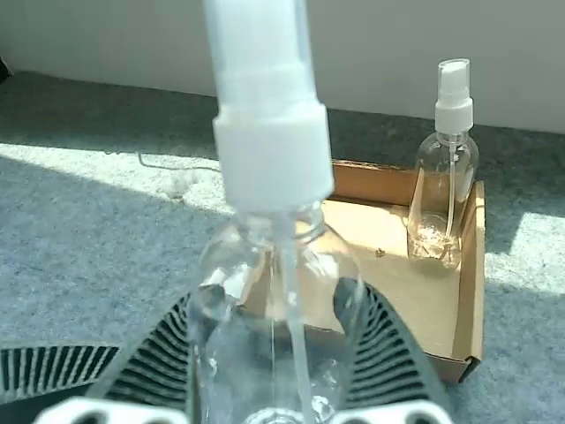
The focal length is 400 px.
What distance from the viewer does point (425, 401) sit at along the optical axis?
0.263 feet

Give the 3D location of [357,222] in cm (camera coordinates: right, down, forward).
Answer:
(5.8, 0.9, 35.3)

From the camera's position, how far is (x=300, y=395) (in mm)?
101

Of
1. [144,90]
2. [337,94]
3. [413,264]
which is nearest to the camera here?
[413,264]

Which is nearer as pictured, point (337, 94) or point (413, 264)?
point (413, 264)

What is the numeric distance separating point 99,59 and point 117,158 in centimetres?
19.2

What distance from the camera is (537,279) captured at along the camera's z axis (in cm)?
29.7

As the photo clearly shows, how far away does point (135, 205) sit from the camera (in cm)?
40.6

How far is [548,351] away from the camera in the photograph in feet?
0.861

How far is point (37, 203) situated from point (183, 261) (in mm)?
199

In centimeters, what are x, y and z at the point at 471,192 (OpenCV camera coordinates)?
(14.4, -1.6, 32.0)

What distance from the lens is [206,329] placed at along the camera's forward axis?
101mm

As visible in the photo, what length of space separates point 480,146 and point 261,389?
14.72 inches

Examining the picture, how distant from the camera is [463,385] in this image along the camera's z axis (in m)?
0.256

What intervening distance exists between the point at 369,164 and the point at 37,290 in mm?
310

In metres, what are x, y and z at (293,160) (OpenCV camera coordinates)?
(0.000, -0.011, 0.087)

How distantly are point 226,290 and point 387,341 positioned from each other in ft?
0.136

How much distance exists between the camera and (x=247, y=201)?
0.297 ft

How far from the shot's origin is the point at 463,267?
29.9cm

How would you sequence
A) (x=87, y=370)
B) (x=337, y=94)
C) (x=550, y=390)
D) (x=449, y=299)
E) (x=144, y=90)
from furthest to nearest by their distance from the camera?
(x=144, y=90), (x=337, y=94), (x=449, y=299), (x=550, y=390), (x=87, y=370)

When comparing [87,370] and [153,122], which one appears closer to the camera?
[87,370]

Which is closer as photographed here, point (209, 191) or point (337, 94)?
point (209, 191)

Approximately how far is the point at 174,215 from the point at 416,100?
0.920ft
